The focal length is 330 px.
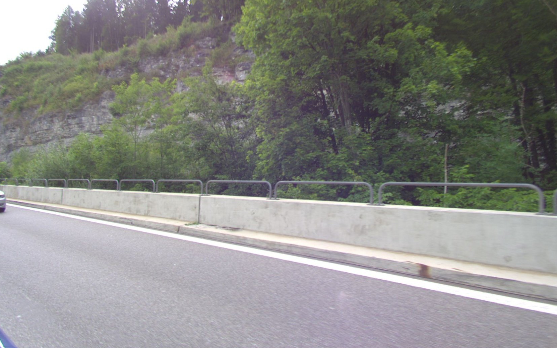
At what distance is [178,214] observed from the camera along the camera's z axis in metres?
9.27

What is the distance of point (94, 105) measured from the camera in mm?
49964

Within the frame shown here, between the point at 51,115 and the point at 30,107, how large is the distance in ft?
27.5

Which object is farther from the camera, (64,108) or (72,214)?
(64,108)

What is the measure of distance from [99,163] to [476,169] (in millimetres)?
29465

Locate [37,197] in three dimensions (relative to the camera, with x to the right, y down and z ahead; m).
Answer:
(-12.12, 1.14, 16.14)

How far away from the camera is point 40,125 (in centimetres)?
5169

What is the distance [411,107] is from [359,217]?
13198mm

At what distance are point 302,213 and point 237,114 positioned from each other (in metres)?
13.4

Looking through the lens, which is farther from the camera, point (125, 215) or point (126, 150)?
point (126, 150)

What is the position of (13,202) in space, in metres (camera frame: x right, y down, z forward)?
(-13.90, 1.44, 16.74)

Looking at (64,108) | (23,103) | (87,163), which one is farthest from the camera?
(23,103)

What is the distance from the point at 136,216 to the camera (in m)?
10.5

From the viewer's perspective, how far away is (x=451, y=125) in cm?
1607

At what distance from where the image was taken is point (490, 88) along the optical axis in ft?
54.1

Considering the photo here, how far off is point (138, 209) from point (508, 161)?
1322cm

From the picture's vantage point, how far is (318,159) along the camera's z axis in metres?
13.7

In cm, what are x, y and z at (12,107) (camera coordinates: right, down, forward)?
(-4714, -1142, 5640)

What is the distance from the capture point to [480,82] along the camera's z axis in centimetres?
1651

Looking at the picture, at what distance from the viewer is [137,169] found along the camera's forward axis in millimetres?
30889

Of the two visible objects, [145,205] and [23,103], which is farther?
[23,103]

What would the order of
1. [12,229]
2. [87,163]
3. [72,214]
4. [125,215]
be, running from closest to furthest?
[12,229], [125,215], [72,214], [87,163]

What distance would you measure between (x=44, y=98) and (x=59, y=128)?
37.0ft
